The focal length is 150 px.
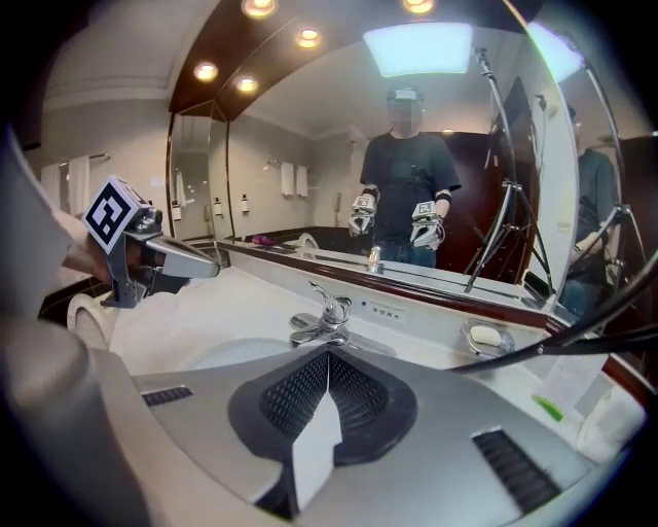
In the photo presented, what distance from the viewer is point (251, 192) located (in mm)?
1321

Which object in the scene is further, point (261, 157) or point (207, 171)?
point (261, 157)

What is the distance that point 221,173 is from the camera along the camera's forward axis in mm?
1058

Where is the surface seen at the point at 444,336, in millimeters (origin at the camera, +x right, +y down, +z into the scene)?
(246, 151, 275)

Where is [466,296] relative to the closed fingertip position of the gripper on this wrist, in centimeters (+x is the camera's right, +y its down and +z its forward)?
(27.0, 0.6, 13.6)

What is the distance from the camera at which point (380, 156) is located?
731mm

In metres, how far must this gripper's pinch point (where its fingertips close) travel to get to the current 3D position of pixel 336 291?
0.31

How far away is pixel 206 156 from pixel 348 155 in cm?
147.8

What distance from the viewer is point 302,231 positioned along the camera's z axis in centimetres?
193.8

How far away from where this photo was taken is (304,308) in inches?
17.67

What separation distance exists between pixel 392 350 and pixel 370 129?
2145mm

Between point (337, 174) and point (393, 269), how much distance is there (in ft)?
4.99

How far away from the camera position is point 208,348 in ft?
0.92

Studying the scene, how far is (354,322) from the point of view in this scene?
386 mm

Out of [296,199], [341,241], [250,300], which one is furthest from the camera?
[341,241]

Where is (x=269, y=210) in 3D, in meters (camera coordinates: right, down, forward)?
(-0.641, -0.589, 1.527)

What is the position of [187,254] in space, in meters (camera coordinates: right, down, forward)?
(-0.177, -0.014, 0.152)

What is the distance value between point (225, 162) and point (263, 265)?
1.20 m

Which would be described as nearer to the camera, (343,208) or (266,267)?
(266,267)

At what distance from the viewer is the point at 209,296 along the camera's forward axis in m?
0.50

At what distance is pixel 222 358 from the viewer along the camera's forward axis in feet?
0.86

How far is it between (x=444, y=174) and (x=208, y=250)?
4.545 ft

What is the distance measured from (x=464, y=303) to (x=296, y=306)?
0.42 metres

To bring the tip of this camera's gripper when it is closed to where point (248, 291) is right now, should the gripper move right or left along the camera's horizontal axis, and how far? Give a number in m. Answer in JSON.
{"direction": "left", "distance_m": 0.304}

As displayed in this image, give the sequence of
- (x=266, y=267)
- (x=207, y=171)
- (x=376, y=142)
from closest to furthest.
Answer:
1. (x=266, y=267)
2. (x=376, y=142)
3. (x=207, y=171)

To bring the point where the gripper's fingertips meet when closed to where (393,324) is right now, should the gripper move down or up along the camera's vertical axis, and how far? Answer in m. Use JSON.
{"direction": "down", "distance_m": 0.086}
